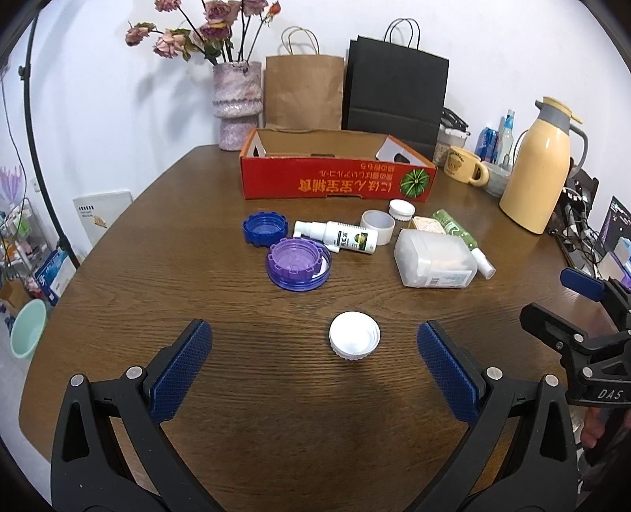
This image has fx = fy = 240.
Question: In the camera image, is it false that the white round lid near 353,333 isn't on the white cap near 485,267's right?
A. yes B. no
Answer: B

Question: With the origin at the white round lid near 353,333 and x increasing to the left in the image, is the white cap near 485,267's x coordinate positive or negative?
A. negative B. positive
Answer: A

